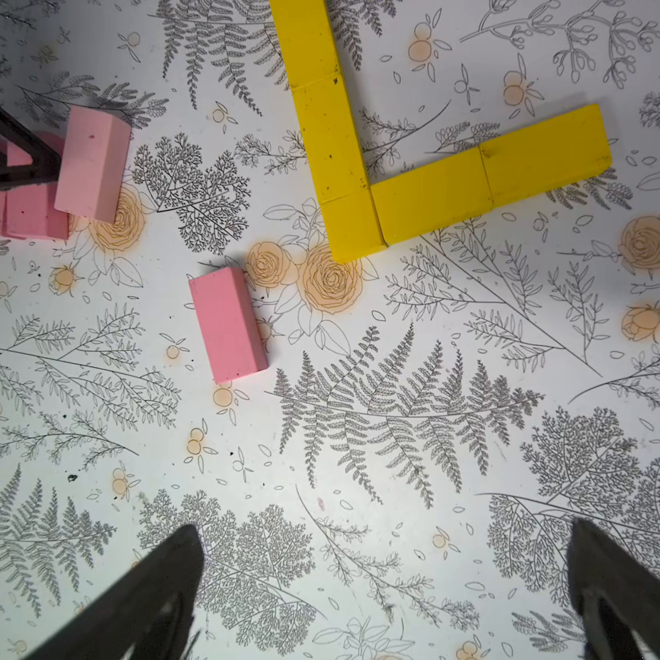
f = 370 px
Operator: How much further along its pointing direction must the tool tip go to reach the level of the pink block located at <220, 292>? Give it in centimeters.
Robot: 14
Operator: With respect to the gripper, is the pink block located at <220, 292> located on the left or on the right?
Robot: left
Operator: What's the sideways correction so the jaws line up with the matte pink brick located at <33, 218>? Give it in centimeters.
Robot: left: 22
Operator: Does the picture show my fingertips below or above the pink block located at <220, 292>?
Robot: below
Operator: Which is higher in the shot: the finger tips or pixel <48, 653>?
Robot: the finger tips
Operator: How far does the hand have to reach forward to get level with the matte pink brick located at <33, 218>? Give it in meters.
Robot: 0.18
